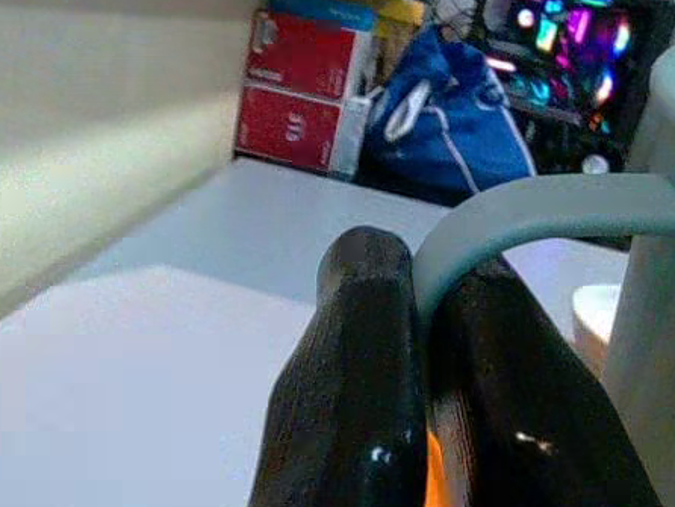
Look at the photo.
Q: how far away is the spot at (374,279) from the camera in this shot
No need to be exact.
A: 3 inches
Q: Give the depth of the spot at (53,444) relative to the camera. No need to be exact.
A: 13 inches
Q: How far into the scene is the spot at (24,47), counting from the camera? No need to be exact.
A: 16 inches
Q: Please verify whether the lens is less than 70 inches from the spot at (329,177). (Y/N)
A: Y
